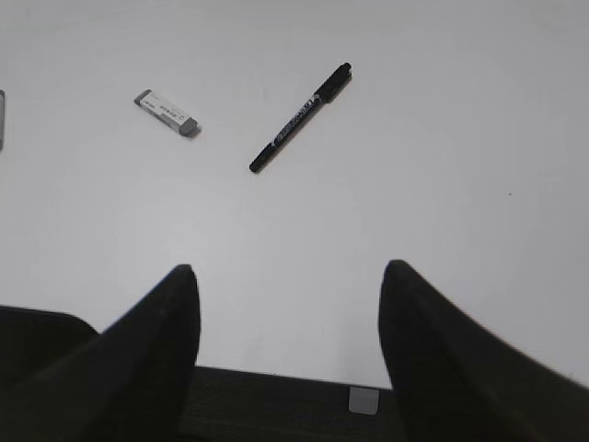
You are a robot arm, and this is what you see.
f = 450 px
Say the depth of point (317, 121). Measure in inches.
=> I'd estimate 15.4 in.
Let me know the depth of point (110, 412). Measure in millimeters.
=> It's 65 mm away.
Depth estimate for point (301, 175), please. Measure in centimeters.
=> 36.8 cm from the camera.
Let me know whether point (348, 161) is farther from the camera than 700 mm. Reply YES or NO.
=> NO.
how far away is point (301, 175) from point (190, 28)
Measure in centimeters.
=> Looks like 19.2 cm.
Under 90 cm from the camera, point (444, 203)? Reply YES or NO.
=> YES.
